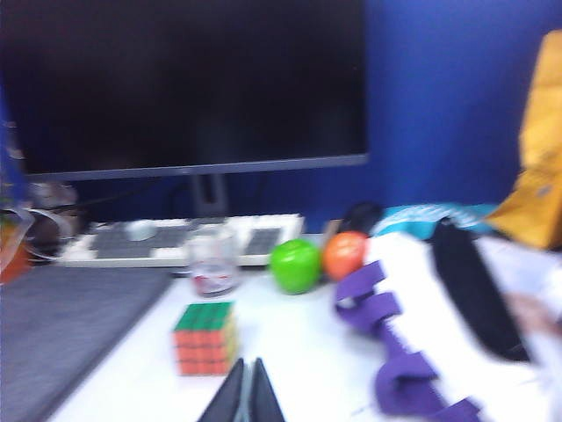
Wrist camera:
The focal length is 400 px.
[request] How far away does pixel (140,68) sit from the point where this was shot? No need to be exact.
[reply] approximately 0.64m
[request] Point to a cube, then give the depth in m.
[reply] (205,338), 0.43m
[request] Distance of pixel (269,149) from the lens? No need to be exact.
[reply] approximately 0.65m
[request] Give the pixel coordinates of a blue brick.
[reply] blue brick not found
